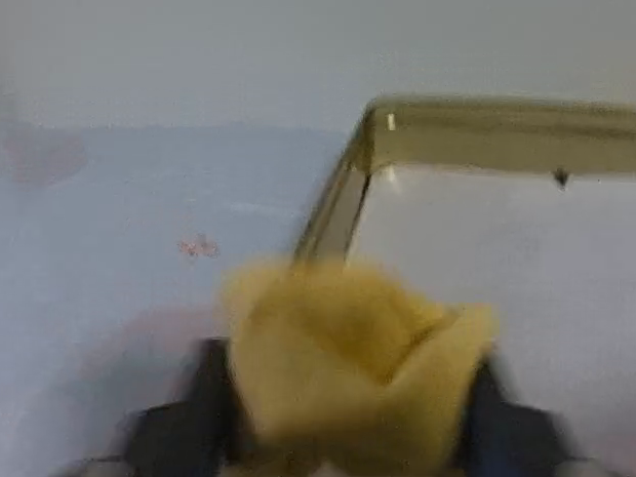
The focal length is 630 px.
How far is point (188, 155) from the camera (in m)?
0.385
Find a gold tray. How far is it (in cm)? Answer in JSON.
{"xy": [453, 125], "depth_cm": 30.6}
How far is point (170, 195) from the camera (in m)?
0.344
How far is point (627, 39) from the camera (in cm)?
32.5
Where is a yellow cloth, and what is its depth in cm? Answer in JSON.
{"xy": [351, 370], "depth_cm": 11.2}
